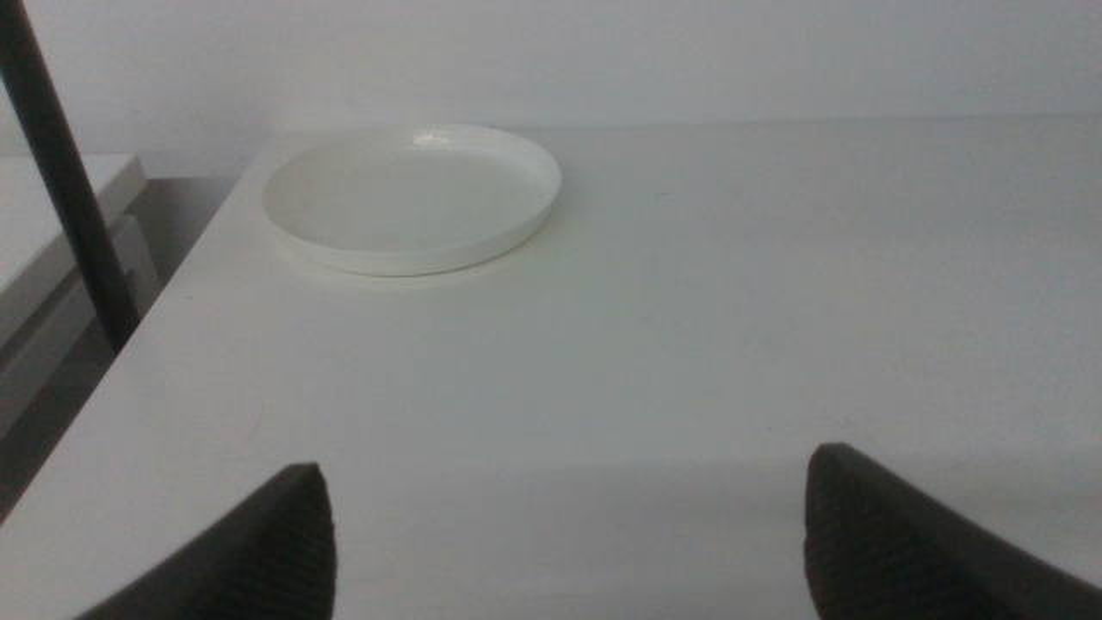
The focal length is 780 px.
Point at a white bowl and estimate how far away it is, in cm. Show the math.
Position in the image: (415, 200)
Edge pixels: (268, 214), (558, 188)
Apparent size = √((558 − 268)² + (214 − 188)²) = 291 px
Real size ≈ 18.1 cm
Distance = focal length × real size ÷ apparent size = 780 × 18.1 ÷ 291 = 48.5 cm
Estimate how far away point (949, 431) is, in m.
0.323
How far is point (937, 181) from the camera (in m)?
0.525
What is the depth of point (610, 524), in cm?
28.8
